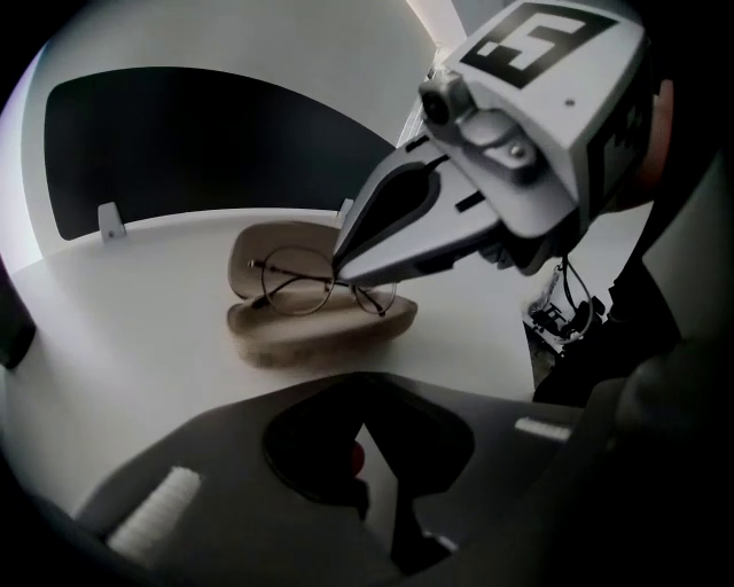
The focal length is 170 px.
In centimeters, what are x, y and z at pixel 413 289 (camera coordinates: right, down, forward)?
(8.8, -0.2, 30.3)

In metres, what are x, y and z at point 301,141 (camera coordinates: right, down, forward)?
(-0.137, -0.324, 0.294)

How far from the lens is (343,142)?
1.184 ft

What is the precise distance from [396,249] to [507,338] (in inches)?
14.22

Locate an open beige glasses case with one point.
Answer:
(317, 334)

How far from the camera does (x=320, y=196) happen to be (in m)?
0.432

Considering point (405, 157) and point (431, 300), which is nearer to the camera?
point (405, 157)

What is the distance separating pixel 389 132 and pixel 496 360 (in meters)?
0.972

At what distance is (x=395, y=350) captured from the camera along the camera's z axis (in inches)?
7.18

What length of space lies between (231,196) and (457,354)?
1.582 ft

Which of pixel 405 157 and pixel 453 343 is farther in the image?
pixel 453 343

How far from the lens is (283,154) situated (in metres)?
0.290

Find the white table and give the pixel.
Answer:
(125,343)

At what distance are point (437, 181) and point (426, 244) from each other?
0.120ft

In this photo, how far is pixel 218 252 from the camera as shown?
0.199 metres

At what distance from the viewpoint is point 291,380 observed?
0.123 metres

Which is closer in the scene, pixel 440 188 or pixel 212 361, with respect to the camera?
pixel 440 188

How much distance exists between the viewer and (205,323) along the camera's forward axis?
0.124m

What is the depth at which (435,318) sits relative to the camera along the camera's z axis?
256mm
